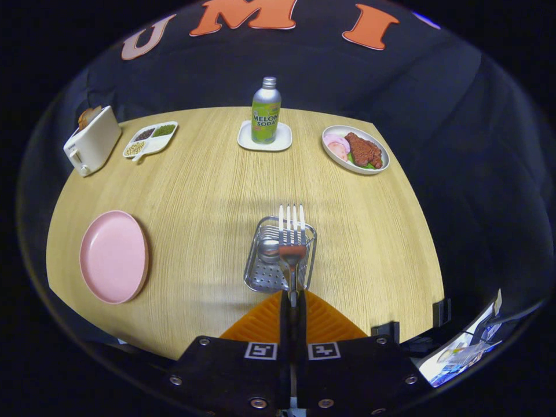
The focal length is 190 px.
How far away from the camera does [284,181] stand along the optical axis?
394 mm

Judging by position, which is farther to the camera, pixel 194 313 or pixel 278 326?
pixel 194 313

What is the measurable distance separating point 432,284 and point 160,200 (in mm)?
621

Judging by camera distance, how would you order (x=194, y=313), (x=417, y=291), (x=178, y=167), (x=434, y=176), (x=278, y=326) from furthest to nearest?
(x=434, y=176) > (x=178, y=167) > (x=417, y=291) > (x=194, y=313) > (x=278, y=326)

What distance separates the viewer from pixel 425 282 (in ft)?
0.920

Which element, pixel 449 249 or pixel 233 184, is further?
pixel 449 249

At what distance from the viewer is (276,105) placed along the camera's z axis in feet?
1.146

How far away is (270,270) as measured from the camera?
0.255 m

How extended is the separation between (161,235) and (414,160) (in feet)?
2.772

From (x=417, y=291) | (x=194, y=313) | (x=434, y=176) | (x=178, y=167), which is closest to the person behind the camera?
(x=194, y=313)

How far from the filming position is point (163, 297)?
0.244 m

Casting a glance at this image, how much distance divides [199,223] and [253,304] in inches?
7.30

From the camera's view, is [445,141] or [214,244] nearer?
[214,244]

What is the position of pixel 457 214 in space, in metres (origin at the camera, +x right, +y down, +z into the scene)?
(0.587, 0.014, 0.415)

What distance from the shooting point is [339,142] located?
0.464m

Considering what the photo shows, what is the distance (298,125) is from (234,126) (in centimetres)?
18.8

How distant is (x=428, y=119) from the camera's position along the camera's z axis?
0.451 metres

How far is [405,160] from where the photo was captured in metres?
0.633

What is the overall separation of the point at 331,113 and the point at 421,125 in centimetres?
36.7

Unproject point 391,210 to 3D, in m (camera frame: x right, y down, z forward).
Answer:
(0.255, 0.003, 0.374)

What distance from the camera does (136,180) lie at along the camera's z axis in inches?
14.39

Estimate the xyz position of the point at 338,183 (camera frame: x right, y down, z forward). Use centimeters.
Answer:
(13.3, -6.4, 40.3)

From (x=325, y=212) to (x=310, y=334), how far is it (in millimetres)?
300
